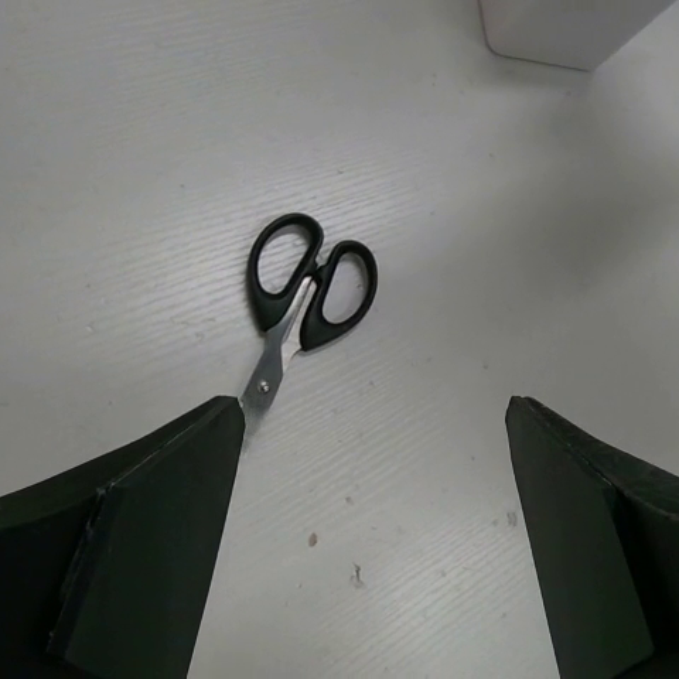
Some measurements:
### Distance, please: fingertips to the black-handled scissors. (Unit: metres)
0.128m.

